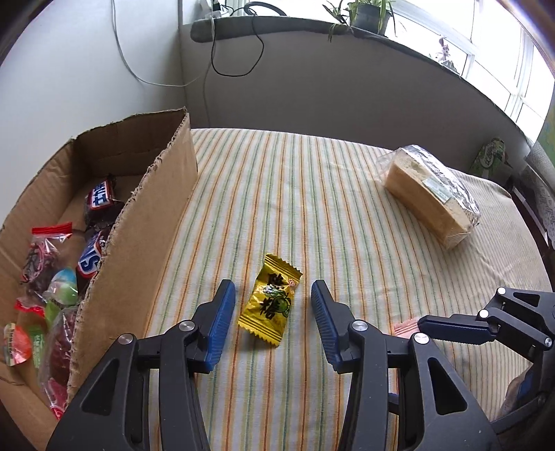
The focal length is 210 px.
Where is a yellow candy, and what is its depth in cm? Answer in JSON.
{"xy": [264, 315], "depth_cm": 10.3}
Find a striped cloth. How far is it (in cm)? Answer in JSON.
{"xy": [309, 201], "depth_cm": 17.4}
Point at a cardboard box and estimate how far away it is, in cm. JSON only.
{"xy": [149, 152], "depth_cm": 17.0}
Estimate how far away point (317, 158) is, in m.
0.213
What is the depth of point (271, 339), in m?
0.100
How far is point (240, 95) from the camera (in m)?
0.525
